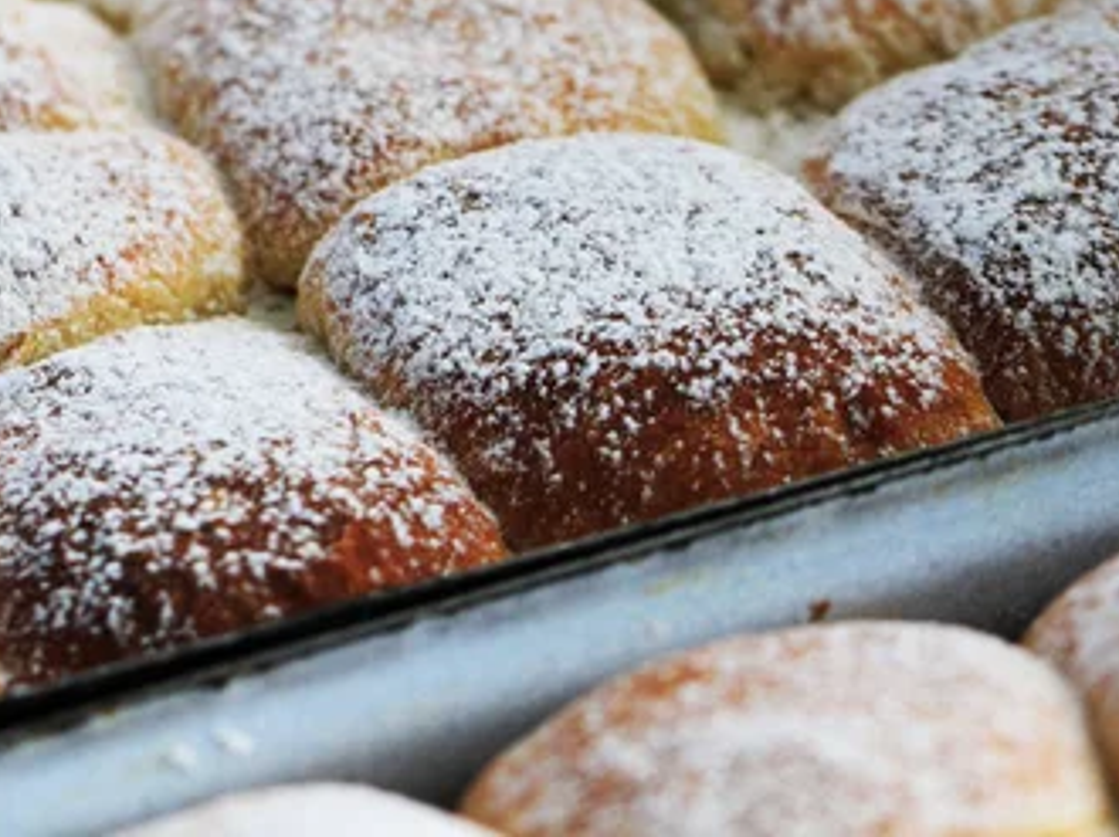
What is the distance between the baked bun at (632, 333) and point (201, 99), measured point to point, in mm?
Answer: 78 mm.
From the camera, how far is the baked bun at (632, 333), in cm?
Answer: 41.6 cm.
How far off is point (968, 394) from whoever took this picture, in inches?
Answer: 16.5 in.
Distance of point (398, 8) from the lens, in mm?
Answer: 472 mm.
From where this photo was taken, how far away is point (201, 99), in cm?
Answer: 46.7 cm.
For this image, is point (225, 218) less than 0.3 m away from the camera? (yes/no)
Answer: No.
